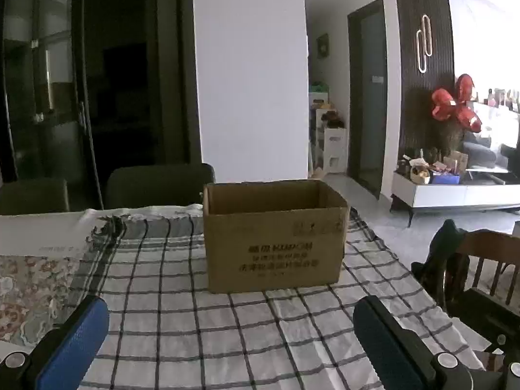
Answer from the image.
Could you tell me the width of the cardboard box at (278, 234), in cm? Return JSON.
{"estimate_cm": 22.4}
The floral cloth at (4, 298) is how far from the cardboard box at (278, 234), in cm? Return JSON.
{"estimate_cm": 55.8}
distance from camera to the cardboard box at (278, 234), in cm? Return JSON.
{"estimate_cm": 45.1}
